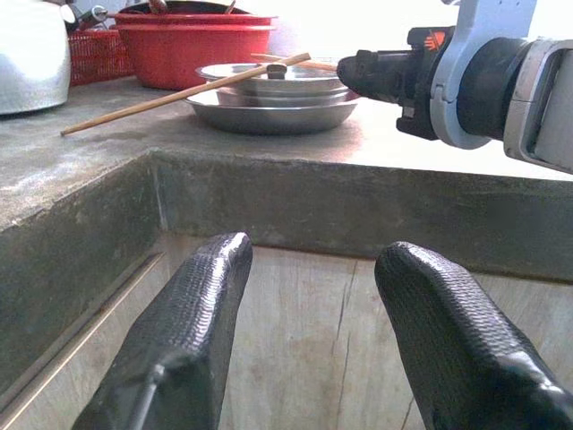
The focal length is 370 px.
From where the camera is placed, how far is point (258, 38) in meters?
0.571

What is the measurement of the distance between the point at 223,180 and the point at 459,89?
0.174 m

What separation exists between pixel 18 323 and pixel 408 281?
19.5cm

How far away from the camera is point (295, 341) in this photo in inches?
14.97

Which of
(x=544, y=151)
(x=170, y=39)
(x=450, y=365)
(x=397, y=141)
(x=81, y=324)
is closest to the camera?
(x=450, y=365)

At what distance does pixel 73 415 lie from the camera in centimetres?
22.9

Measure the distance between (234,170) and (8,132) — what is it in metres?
0.227

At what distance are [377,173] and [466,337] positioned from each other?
0.201m

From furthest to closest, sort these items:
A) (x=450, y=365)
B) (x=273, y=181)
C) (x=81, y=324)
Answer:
(x=273, y=181) > (x=81, y=324) > (x=450, y=365)

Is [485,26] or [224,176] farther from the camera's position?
[224,176]

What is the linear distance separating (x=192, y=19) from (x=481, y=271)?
47.8 cm

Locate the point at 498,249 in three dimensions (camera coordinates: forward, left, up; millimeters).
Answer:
(264, -151, -25)

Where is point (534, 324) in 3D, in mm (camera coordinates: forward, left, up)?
(313, -211, -95)

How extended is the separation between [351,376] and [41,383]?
29.1cm

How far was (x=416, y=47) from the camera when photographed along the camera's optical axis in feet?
0.640

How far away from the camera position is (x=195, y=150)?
0.920 feet

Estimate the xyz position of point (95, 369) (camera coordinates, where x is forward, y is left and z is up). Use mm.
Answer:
(245, 133, -105)

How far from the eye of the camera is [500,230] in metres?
0.257

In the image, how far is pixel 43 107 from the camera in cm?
39.8

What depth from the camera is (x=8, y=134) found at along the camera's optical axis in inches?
12.72

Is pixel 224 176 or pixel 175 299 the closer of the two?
pixel 175 299

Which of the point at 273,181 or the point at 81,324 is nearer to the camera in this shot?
the point at 81,324

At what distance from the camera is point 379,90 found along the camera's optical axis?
224mm
